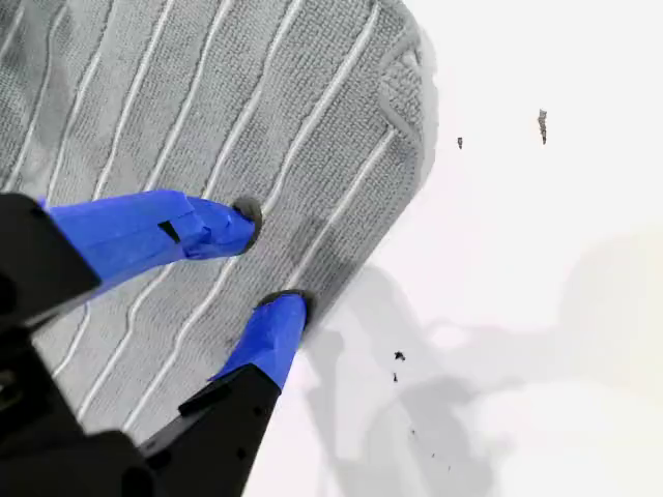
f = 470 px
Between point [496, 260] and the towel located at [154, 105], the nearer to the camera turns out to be point [496, 260].
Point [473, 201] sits 143 mm from the camera.
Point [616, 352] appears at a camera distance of 132 mm.
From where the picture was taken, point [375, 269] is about 159 mm away.
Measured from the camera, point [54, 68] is 188 mm away.
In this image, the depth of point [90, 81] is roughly 180 mm.
